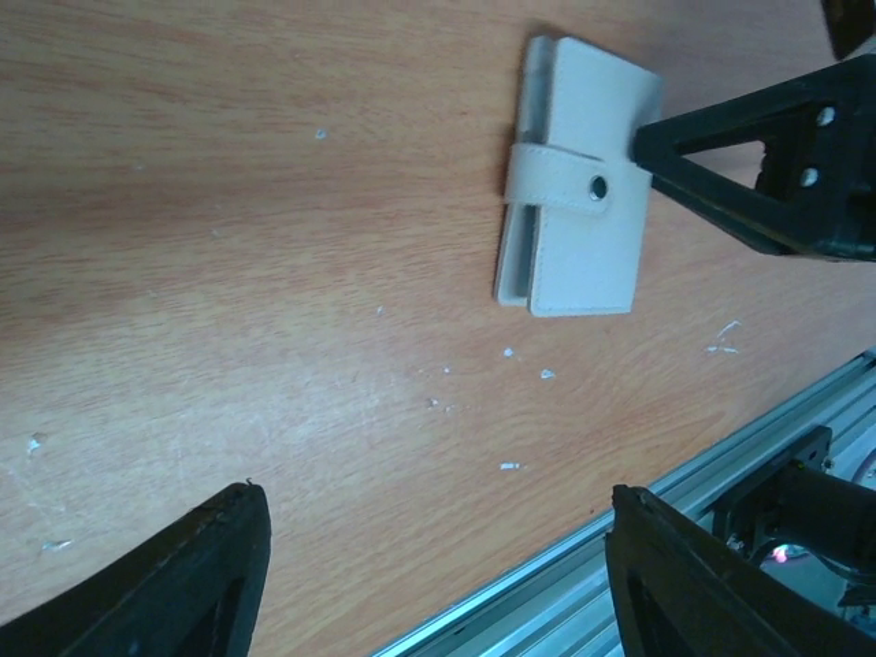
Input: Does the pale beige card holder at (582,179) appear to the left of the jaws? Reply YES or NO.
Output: NO
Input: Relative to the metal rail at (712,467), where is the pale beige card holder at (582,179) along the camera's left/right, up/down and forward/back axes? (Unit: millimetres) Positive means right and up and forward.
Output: (-143, 160, -174)
